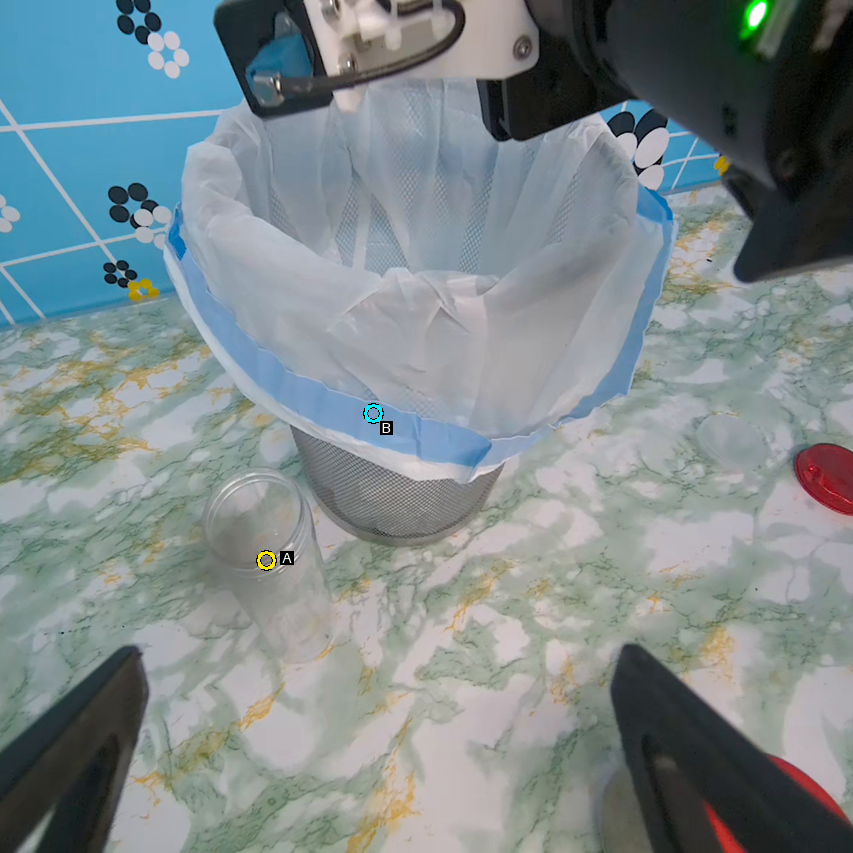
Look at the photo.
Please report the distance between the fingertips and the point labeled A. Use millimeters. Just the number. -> 141
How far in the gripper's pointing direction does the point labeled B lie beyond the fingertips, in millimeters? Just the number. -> 152
